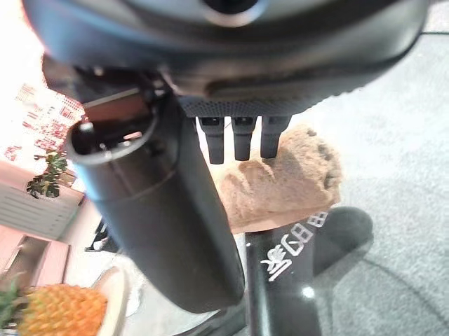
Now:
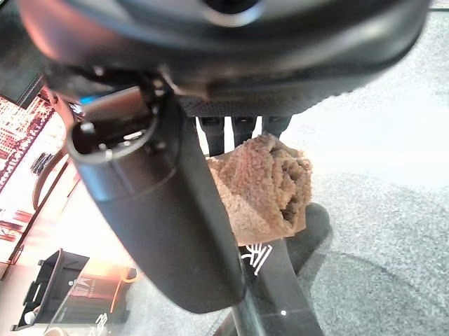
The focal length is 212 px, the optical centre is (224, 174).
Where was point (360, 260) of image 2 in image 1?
[394, 276]
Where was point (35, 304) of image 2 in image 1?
[103, 235]
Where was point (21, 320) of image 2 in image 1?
[92, 245]
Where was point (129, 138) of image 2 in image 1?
on the gripper
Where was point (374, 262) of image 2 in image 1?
[408, 283]
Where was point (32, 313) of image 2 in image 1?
[100, 242]
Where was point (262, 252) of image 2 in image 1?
[280, 263]
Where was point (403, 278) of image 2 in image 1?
[434, 306]
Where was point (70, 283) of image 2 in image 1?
hidden
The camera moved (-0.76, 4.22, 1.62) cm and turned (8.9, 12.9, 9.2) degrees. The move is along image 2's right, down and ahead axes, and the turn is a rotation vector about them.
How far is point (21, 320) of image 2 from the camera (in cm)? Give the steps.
In image 1: (92, 245)
Lens distortion: too large to triangulate
Depth ≈ 62.5 cm
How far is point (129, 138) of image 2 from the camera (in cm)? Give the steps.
In image 1: it moves with the camera, so can't triangulate
Depth ≈ 6.1 cm
